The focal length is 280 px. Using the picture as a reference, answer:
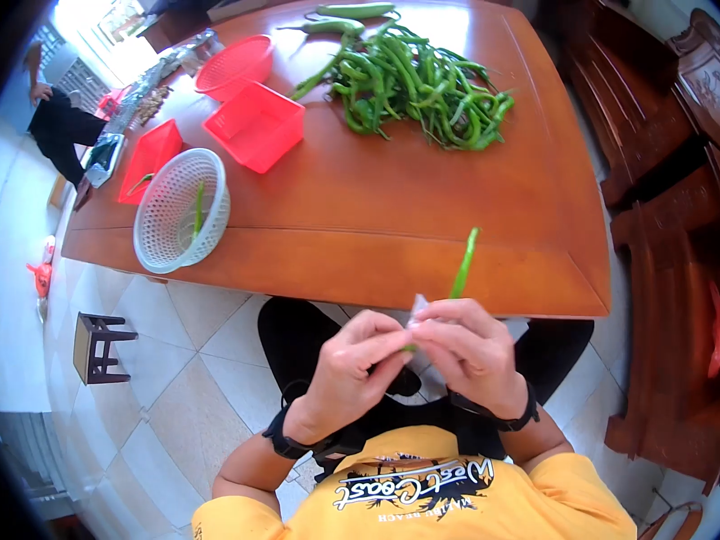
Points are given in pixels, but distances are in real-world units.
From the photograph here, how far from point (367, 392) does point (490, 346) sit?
10.9 cm

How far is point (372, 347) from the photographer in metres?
0.223

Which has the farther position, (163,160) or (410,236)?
(163,160)

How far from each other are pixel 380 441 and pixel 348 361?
0.799ft

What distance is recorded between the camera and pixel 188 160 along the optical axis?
0.343m

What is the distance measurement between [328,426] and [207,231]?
0.870 ft

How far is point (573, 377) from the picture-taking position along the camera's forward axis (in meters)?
0.737

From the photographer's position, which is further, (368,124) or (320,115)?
(320,115)

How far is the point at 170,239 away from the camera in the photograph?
37.6 cm

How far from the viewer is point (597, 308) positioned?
0.278 meters

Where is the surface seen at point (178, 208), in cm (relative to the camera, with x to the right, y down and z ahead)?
(-31.0, -10.3, 38.9)

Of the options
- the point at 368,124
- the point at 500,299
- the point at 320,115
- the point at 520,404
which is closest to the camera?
the point at 520,404

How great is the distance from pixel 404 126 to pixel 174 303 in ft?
3.538

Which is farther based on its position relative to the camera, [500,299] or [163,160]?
[163,160]

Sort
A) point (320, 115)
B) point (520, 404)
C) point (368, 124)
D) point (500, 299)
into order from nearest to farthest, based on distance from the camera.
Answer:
point (520, 404) < point (500, 299) < point (368, 124) < point (320, 115)

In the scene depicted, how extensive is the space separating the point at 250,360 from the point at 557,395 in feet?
3.763

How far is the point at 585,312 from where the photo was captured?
27.9cm

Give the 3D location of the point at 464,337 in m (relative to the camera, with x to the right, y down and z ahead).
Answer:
(0.079, 0.052, 0.197)

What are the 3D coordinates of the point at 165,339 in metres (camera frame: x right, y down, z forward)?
(-0.870, 0.302, 0.981)

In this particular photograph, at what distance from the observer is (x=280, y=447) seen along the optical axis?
0.742 feet

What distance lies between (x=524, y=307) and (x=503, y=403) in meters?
0.132

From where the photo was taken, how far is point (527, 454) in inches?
9.88

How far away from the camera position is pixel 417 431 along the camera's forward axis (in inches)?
14.69
